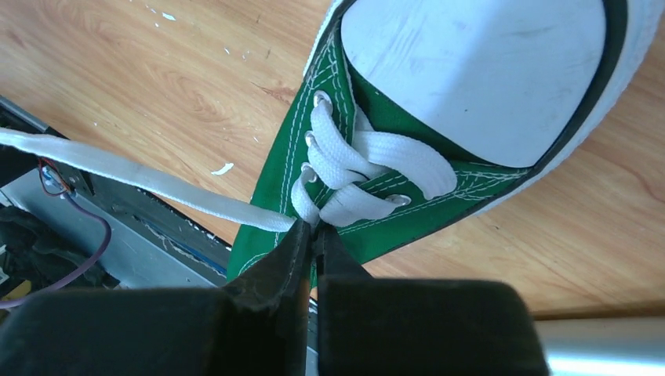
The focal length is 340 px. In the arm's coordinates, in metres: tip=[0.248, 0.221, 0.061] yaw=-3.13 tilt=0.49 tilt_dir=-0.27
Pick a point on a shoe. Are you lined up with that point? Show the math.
Shoe: at (458, 92)
Spot straight below the gripper: (359, 165)
Error right in the picture ≈ 0.044 m
Error up in the picture ≈ 0.073 m
Picture right, in the arm's axes = (cos(yaw), sin(yaw)) = (cos(-3.13), sin(-3.13)) = (-1.000, -0.012)
Picture up, in the arm's axes = (-sin(yaw), cos(yaw)) = (0.012, -1.000)
Move = error right × picture right + error up × picture up = 0.044 × (-1.000, -0.012) + 0.073 × (0.012, -1.000) = (-0.043, -0.074) m
New position = tip + move = (0.248, 0.221) + (-0.043, -0.074) = (0.205, 0.147) m
Length of the move = √((-0.043)² + (-0.074)²) = 0.086 m
Lined up (within 0.02 m)? 0.086 ≥ 0.02, so no
